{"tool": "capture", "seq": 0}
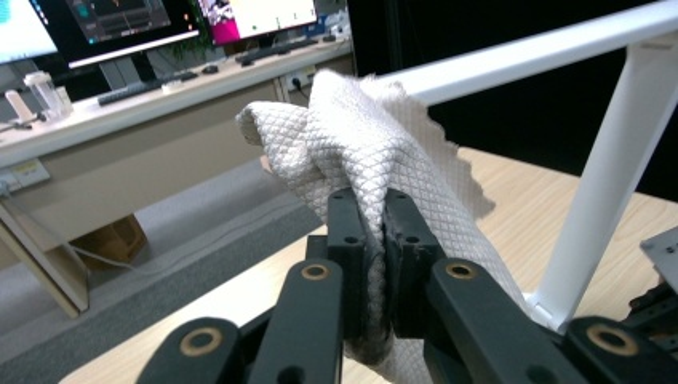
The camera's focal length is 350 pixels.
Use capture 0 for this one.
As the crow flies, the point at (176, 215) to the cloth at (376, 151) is 7.2 feet.
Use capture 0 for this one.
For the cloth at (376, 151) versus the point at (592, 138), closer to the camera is the cloth at (376, 151).
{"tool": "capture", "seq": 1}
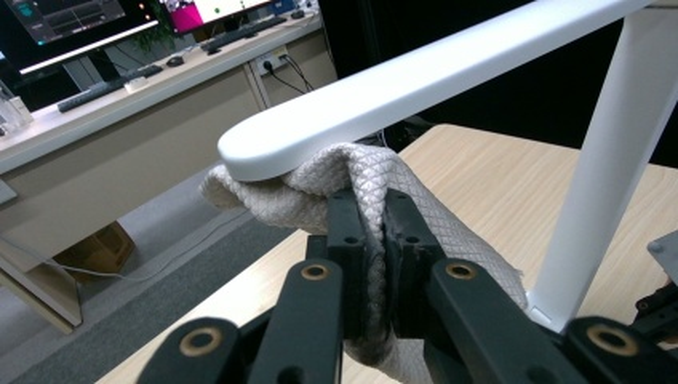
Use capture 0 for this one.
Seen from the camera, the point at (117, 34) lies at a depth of 5.1 feet.
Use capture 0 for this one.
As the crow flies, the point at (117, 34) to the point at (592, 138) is 6.5 feet.
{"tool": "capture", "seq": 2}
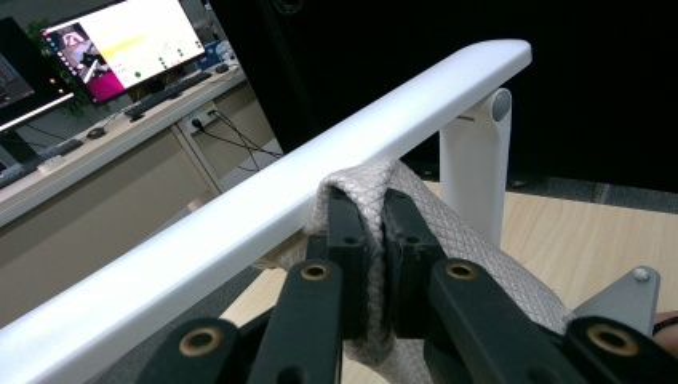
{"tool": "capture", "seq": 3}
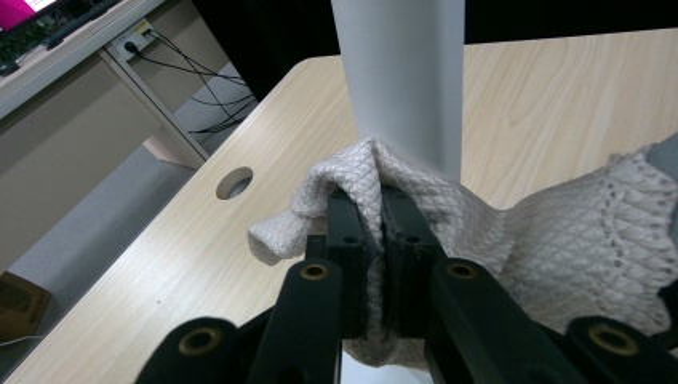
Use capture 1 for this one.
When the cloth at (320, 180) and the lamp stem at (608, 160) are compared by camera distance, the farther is the lamp stem.
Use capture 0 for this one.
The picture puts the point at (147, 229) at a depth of 6.5 feet.
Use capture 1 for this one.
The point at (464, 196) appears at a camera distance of 1.7 feet.
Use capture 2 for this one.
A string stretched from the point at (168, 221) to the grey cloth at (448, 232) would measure 6.0 feet.
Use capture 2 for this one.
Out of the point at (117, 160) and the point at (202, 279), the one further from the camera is the point at (117, 160).
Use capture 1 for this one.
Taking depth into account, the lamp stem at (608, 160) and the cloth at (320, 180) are 0.7 feet apart.
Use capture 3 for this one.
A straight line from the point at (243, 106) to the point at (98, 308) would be 5.9 feet long.
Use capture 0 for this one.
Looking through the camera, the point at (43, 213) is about 4.2 feet away.
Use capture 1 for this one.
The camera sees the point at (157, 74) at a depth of 4.8 feet.
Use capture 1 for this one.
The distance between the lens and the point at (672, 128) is 3.3 feet.
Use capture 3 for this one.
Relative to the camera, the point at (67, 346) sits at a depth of 1.1 feet.
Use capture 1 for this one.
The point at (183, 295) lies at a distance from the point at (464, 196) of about 4.3 feet.
